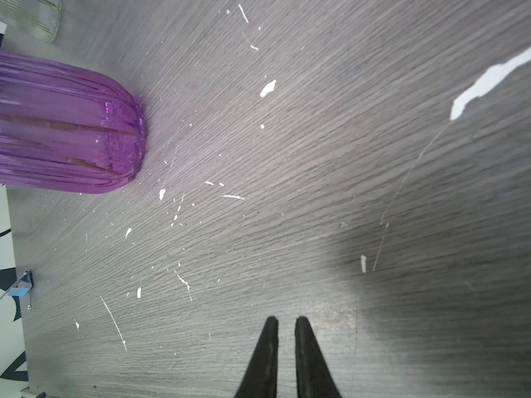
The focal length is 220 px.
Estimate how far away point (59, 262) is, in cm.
35.9
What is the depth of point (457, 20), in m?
0.095
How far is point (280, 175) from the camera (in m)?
0.142
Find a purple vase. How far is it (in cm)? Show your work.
Pixel: (63, 132)
Opposite edges: (51, 188), (65, 64)
Size in pixels = √((65 − 51)² + (188 − 64)²) = 125 px
Actual size ≈ 10.0 cm
Depth = focal length × actual size / size in pixels = 220 × 10.0 / 125 = 17.6 cm
